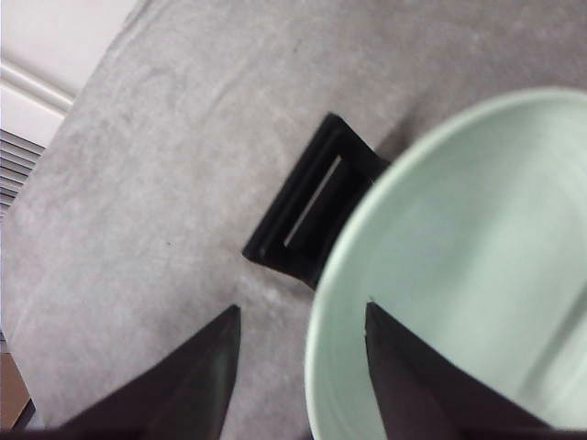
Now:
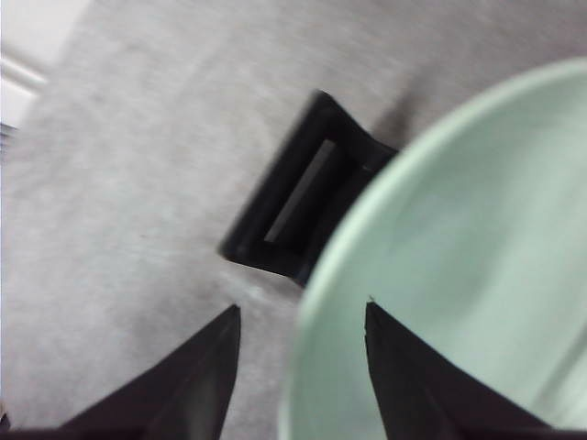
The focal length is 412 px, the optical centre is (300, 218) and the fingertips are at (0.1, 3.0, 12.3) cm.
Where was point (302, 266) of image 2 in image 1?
[315, 271]
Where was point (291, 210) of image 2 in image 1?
[306, 219]
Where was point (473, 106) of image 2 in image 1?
[451, 124]
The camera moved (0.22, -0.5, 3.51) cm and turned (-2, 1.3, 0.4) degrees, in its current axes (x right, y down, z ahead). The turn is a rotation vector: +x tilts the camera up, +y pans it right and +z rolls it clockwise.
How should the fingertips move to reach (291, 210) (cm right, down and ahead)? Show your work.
In image 1: (306, 219)
Lens distortion: small
Without the rotation = (306, 219) rotated by (2, -1.3, -0.4) degrees = (297, 205)
Shift in x = 297 - 291 = 6 px, too small to triangulate
Estimated depth ≈ 26.1 cm
Right of the camera = (x - centre x) · depth / focal length = (291 - 300) · 26.1 / 412 = -0.6 cm
Down from the camera = (y - centre y) · depth / focal length = (210 - 218) · 26.1 / 412 = -0.5 cm
From the fingertips = (right, down, depth) - fingertips = (-0.6, -0.5, 26.1) - (0.1, 3.0, 12.3) = (-0.7, -3.5, 13.8) cm
Between the fingers? no
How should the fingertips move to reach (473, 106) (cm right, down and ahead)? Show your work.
In image 1: (451, 124)
Lens distortion: small
Without the rotation = (451, 124) rotated by (2, -1.3, -0.4) degrees = (441, 109)
Shift in x = 441 - 473 = -32 px
Pixels from centre = 441 - 300 = 141 px
Depth = (focal length · move right - pixels from centre · move ahead) / shift = (412 · 0.22 - 141 · 3.51) / (-32) = (90.64 - 494.91) / (-32) = -404.27 / (-32) = 12.6 cm
Right of the camera = (x - centre x) · depth / focal length = (473 - 300) · 12.6 / 412 = 5.3 cm
Down from the camera = (y - centre y) · depth / focal length = (106 - 218) · 12.6 / 412 = -3.4 cm
From the fingertips = (right, down, depth) - fingertips = (5.3, -3.4, 12.6) - (0.1, 3.0, 12.3) = (5.2, -6.4, 0.3) cm
Between the fingers? no
